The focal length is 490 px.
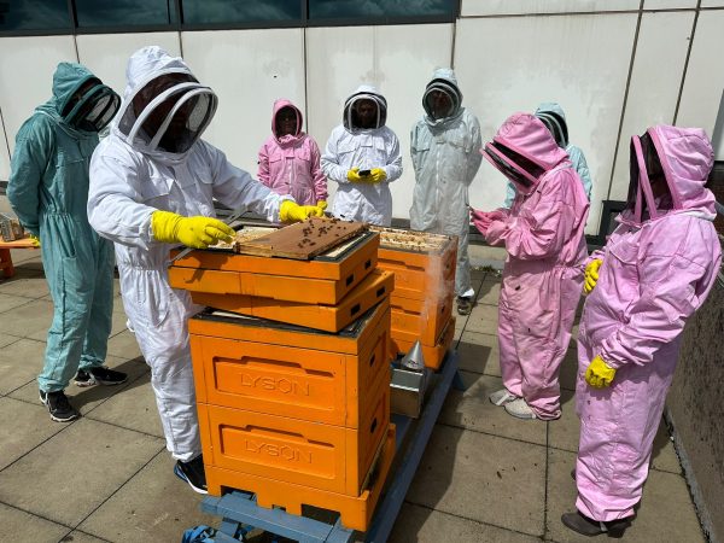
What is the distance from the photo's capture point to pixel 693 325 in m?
3.32

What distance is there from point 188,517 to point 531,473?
2.02m

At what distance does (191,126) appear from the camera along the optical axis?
7.64 feet

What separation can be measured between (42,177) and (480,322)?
13.3 feet

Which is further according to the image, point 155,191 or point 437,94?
point 437,94

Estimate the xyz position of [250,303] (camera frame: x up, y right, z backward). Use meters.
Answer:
(-0.13, -0.45, -1.97)

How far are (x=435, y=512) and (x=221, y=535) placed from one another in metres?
1.17

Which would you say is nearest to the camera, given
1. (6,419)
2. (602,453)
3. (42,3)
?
(602,453)

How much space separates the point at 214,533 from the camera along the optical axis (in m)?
2.37

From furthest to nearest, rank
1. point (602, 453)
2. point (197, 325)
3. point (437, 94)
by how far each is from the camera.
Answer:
point (437, 94) > point (602, 453) > point (197, 325)

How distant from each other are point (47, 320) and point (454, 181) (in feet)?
14.8

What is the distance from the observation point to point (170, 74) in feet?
7.24

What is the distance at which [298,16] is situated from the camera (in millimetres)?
6461

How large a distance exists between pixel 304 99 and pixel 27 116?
5170 millimetres

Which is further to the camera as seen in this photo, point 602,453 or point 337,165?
point 337,165

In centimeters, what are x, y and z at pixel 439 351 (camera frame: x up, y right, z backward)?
(-54, 52, -328)

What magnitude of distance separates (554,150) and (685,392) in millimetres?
1806

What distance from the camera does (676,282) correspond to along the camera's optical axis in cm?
202

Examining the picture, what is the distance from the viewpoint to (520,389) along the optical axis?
366 centimetres

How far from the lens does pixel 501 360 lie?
3688 millimetres

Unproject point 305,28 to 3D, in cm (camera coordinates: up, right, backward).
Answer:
(320, -74, -641)

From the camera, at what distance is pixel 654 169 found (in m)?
2.16

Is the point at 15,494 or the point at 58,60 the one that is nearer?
the point at 15,494
